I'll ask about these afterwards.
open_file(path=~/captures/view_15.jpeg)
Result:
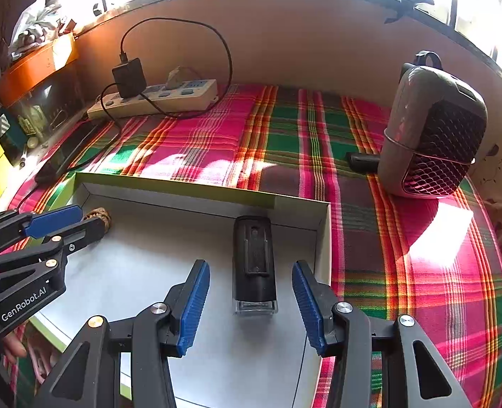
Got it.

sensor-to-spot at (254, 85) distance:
0.357 m
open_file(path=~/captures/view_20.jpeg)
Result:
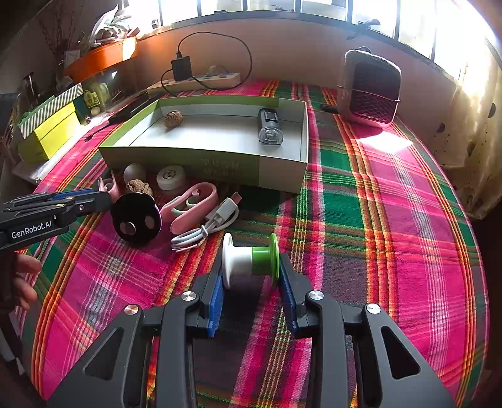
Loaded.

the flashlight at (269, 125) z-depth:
0.203 m
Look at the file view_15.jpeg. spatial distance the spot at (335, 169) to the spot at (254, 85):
0.242 m
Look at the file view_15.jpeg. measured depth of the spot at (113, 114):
0.310 m
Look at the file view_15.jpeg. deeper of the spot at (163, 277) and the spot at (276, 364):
The spot at (163, 277)
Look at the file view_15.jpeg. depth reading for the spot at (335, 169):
0.214 m
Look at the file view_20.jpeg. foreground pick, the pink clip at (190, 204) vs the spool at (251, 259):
The spool
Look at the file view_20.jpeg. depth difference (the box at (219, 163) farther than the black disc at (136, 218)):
0.032 m
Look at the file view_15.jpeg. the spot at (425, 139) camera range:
0.129 m
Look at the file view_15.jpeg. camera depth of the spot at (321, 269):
0.126 m
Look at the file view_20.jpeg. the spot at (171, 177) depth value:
0.157 m
